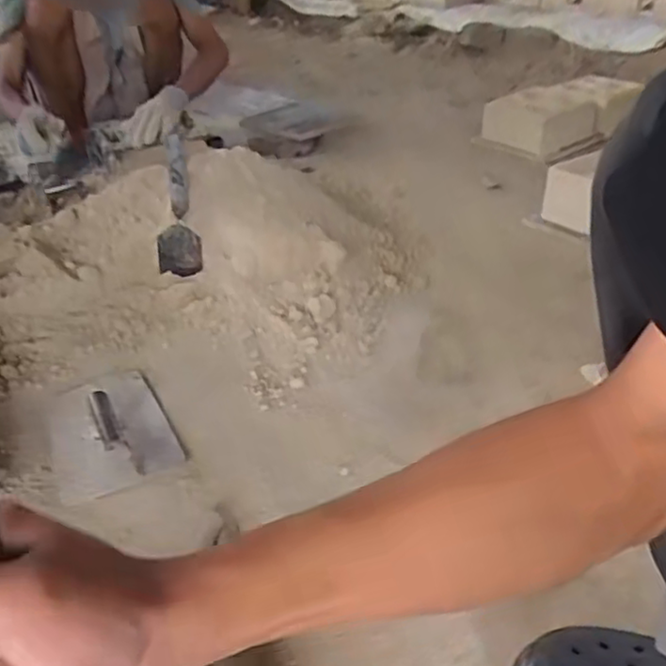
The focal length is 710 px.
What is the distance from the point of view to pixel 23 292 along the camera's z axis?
3.442 feet

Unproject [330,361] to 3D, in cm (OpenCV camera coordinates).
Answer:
(-0.3, 4.2, 102.4)

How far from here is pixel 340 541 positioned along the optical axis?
11.84 inches

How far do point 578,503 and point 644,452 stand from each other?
39 mm

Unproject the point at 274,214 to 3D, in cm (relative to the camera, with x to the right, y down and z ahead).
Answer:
(-9.2, -18.5, 110.8)

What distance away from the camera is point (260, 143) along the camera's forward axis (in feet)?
5.803

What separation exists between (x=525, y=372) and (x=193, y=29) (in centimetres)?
102.1

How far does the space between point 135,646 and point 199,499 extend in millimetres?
530

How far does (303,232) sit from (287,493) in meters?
0.485

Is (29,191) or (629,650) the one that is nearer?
(629,650)

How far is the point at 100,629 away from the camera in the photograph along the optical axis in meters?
0.238

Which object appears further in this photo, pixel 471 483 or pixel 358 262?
pixel 358 262

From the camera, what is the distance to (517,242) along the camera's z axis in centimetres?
136.3

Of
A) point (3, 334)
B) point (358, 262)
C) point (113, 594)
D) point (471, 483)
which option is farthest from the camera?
point (358, 262)

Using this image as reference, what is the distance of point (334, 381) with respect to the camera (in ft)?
3.252

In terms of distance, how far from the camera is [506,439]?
1.118ft

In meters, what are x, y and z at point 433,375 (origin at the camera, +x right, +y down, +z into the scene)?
(0.145, 0.062, 1.023)

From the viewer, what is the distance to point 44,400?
96.1 cm

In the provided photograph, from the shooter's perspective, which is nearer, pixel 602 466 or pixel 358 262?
pixel 602 466

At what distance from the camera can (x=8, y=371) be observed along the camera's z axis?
3.221ft

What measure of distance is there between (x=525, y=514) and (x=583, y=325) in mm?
819

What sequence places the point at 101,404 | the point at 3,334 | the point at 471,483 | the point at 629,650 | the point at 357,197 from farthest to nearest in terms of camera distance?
the point at 357,197, the point at 3,334, the point at 101,404, the point at 629,650, the point at 471,483

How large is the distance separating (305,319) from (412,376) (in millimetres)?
199
